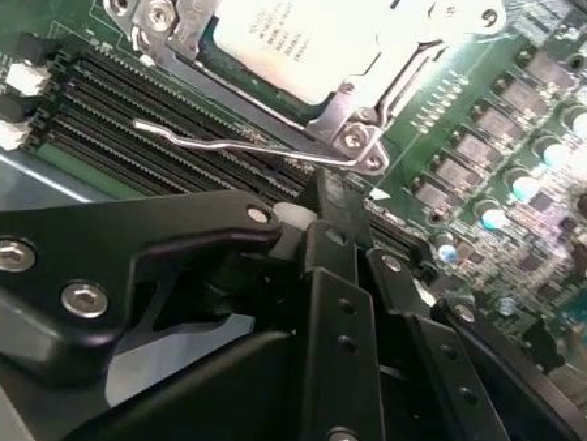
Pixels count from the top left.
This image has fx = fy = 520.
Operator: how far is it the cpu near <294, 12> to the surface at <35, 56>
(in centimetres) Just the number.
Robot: 7.5
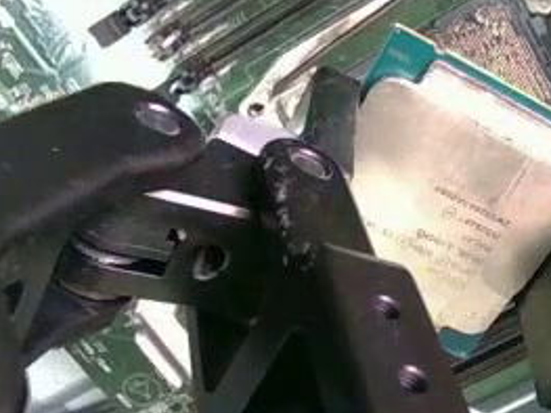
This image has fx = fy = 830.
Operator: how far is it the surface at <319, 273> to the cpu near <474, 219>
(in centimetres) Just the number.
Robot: 6.3
